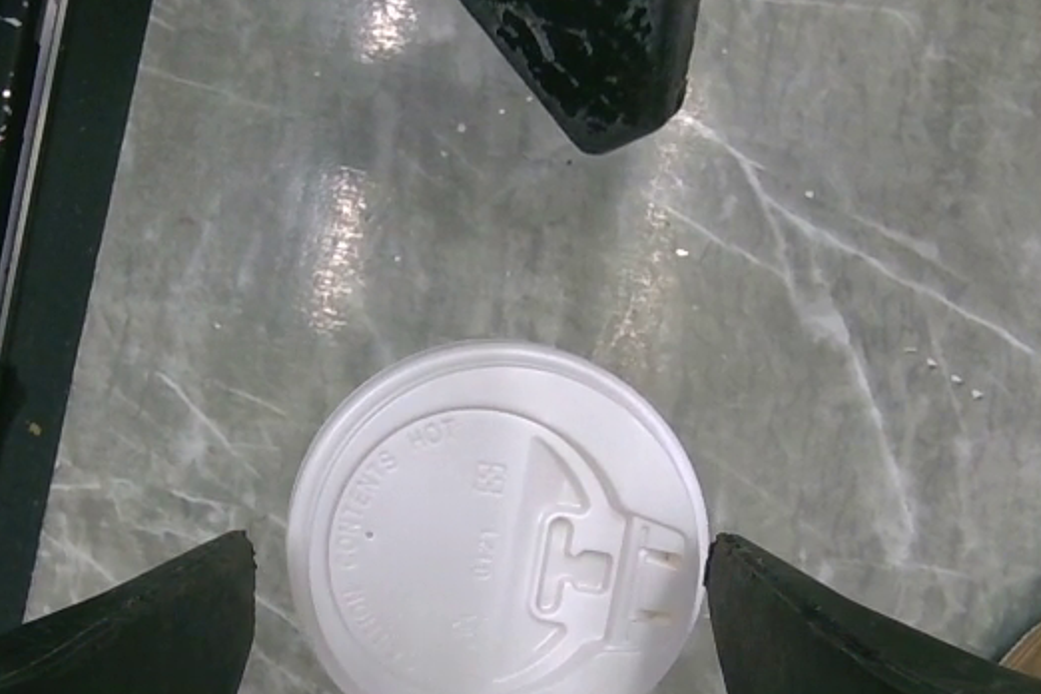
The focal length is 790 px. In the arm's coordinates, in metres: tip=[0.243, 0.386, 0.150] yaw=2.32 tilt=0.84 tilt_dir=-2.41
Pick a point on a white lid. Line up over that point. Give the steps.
White lid: at (499, 531)
Spot straight below the gripper: (480, 546)
Gap right in the picture ≈ 0.004 m
Gap up in the picture ≈ 0.003 m
Picture right, in the arm's axes = (cos(yaw), sin(yaw)) = (cos(2.32), sin(2.32)) = (-0.681, 0.732)
Picture up, in the arm's axes = (-sin(yaw), cos(yaw)) = (-0.732, -0.681)
Move = gap right · picture right + gap up · picture up = 0.004 · (-0.681, 0.732) + 0.003 · (-0.732, -0.681) = (-0.005, 0.001) m
Target = tip + move = (0.243, 0.386) + (-0.005, 0.001) = (0.238, 0.387) m
Distance to move = √((-0.005)² + 0.001²) = 0.005 m
Lined up before the move (within 0.02 m)? 0.005 < 0.02, so yes
